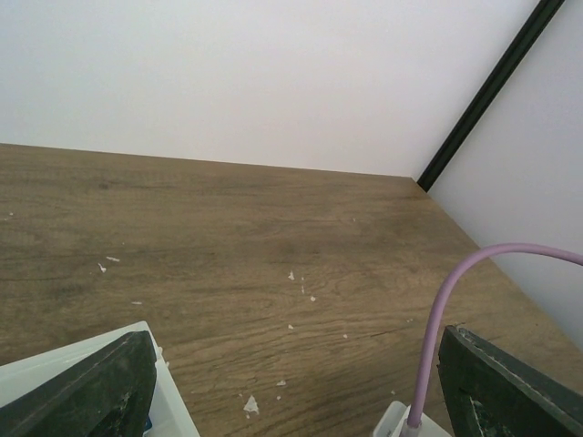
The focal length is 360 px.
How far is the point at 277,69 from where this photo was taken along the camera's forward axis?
603mm

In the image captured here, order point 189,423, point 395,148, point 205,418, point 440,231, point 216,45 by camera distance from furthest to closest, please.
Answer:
point 395,148, point 440,231, point 216,45, point 205,418, point 189,423

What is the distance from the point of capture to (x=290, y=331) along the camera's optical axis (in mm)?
440

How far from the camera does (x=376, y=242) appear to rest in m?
0.658

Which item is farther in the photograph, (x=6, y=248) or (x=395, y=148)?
(x=395, y=148)

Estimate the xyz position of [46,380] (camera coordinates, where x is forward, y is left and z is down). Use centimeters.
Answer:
(25.3, 17.9, 11.4)

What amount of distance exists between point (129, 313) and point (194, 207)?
211 millimetres

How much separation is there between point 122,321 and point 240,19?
1.462 feet

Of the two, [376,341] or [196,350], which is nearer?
[196,350]

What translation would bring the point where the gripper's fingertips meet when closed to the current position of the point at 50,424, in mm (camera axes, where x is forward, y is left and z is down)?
(-39, 40, -2)

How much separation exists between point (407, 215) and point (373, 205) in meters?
0.083

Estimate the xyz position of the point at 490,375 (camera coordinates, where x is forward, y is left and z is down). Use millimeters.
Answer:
(70, -39, 31)

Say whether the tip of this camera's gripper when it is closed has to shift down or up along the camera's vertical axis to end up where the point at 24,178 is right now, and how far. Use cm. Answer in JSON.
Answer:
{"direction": "up", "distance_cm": 9.2}

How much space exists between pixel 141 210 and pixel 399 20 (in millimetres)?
542

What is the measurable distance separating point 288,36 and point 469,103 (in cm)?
50.6

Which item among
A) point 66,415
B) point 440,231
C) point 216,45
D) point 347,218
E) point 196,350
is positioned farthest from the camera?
point 440,231

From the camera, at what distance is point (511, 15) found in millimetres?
712

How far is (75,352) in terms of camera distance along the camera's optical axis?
0.259 meters

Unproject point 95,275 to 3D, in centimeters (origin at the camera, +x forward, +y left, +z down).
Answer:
(40.4, 22.8, 6.1)

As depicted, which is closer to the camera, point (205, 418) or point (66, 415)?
point (66, 415)

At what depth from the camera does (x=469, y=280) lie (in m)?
0.670

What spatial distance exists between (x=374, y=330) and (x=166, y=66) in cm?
48.9

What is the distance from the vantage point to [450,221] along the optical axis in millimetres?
832

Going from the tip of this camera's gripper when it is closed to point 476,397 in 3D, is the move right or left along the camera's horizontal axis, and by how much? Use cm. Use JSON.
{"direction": "right", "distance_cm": 3.9}

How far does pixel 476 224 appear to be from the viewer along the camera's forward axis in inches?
33.46

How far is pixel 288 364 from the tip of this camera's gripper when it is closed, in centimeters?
33.5

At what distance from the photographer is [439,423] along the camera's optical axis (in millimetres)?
414
